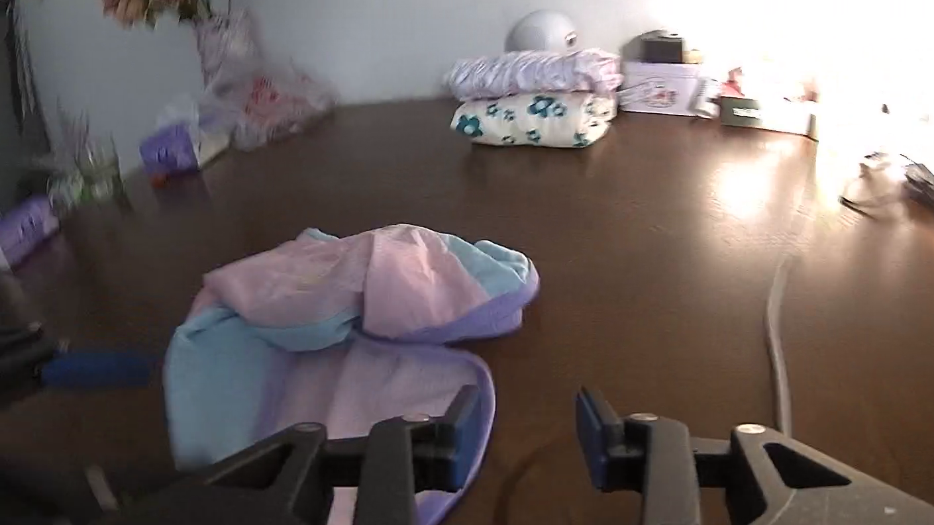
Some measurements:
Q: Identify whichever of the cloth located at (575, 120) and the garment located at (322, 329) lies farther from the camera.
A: the cloth
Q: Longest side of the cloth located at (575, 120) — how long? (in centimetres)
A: 16.6 cm
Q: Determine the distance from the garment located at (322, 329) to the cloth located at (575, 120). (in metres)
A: 0.313 m
